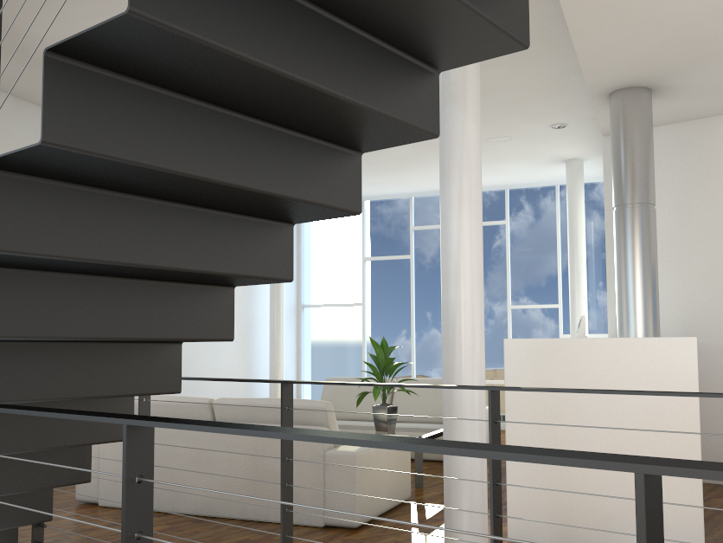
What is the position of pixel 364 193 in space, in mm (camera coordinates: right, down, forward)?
(30, -804, 7951)

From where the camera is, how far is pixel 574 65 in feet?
14.5

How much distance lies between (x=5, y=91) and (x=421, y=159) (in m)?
3.27

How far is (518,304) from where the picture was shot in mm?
7683

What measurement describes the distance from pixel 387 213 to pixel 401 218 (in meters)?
0.17

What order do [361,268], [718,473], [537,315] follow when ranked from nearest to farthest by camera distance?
1. [718,473]
2. [537,315]
3. [361,268]

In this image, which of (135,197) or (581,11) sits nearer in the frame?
(135,197)

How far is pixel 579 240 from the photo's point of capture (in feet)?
21.3

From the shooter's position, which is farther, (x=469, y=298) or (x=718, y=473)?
(x=469, y=298)

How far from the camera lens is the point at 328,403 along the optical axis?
356 centimetres

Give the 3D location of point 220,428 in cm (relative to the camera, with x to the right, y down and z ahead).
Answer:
(-17, 19, 92)

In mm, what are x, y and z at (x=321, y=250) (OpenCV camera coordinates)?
(-447, -230, 8516)

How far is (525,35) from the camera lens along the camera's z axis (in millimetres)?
1779

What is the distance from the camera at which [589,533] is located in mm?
3072

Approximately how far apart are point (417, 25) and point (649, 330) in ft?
9.43

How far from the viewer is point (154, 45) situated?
4.36ft

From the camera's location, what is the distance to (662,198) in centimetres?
487

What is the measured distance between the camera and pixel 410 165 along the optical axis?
6.77 metres

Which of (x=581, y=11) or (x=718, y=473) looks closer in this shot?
(x=718, y=473)

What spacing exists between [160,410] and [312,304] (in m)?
4.62

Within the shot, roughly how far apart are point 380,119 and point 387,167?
16.7ft

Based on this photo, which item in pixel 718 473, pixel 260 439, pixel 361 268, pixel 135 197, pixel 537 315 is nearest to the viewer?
pixel 718 473

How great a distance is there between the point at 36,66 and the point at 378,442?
4.23 metres
